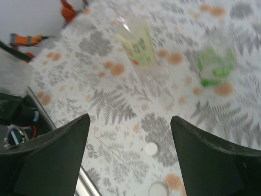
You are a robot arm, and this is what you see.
distance to the white cap @ 151,148 minus distance to the yellowish bottle @ 136,43 - 0.06 m
viewer distance to the surface at 72,16 - 0.74 m
the surface at 215,131 distance from lens - 0.34 m
the surface at 40,156 z distance from camera - 0.07 m
